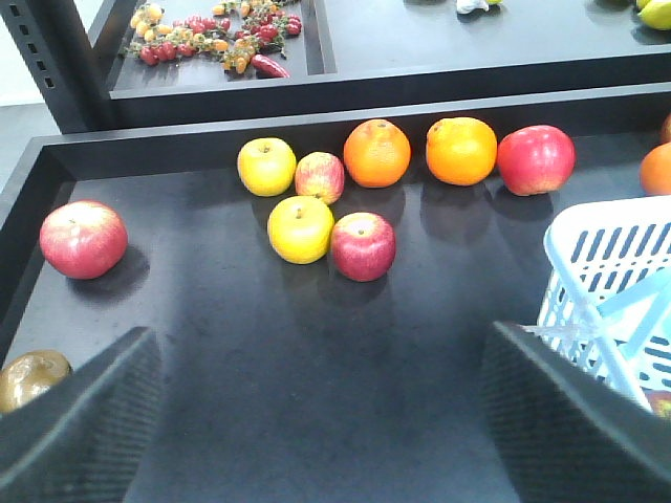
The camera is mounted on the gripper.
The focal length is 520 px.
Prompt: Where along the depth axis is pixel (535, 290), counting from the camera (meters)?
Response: Roughly 0.594m

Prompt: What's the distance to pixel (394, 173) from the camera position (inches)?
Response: Roughly 27.2in

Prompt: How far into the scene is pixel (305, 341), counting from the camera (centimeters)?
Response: Roughly 56.0cm

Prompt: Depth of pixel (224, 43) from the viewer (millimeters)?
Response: Roughly 1005mm

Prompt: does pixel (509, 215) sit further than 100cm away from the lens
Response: No

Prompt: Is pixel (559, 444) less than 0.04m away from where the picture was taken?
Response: No

